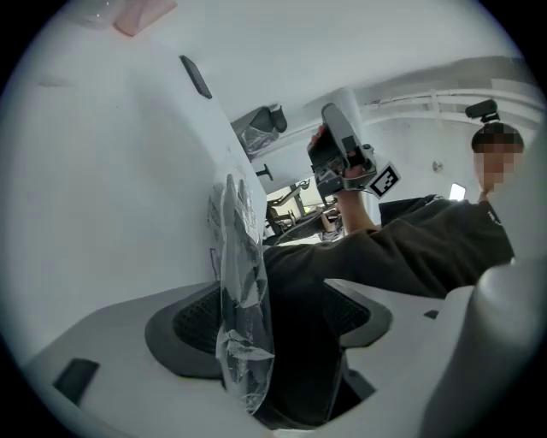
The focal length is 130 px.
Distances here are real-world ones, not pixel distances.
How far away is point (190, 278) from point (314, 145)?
0.272 metres

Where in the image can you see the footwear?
(245, 321)

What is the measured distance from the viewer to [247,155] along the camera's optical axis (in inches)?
56.34

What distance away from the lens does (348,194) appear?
9.63 inches

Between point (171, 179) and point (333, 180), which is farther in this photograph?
point (333, 180)

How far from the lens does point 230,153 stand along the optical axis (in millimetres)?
343

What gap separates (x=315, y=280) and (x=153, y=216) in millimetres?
184

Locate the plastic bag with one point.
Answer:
[244, 282]

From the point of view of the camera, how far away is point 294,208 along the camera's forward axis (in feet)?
9.251

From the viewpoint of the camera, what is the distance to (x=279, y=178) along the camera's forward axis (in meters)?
2.005

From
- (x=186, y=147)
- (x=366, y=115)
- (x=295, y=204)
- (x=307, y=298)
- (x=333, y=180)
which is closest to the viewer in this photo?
(x=307, y=298)

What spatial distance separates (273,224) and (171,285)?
6.399ft

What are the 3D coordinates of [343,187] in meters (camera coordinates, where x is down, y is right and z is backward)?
(-0.055, 0.124, -0.213)

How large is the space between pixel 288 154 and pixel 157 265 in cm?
204.0

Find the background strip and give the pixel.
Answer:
[286,202]

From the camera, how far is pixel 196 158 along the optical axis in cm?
18.6

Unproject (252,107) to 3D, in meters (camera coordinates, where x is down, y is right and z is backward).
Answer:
(-1.027, -0.200, -0.971)

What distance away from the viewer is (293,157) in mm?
1859

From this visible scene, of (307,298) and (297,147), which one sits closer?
(307,298)

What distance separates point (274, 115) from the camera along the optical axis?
1204mm
